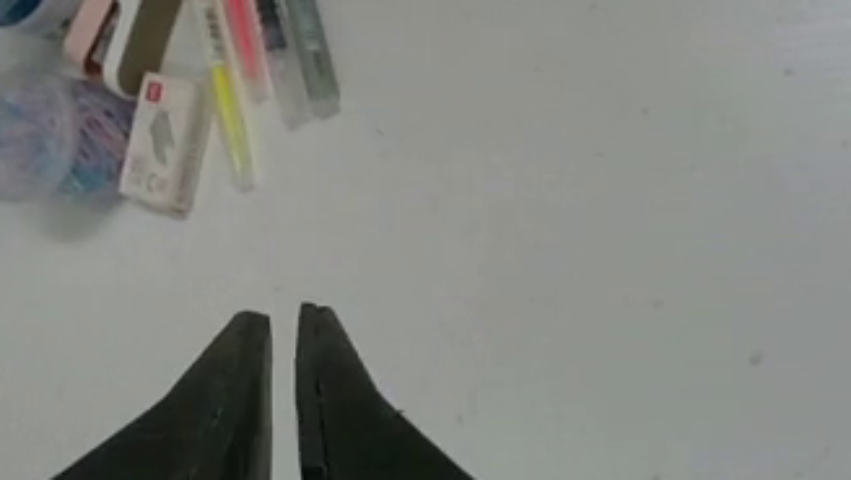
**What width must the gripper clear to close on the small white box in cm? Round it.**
3

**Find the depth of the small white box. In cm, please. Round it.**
43

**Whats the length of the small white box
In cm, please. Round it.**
6

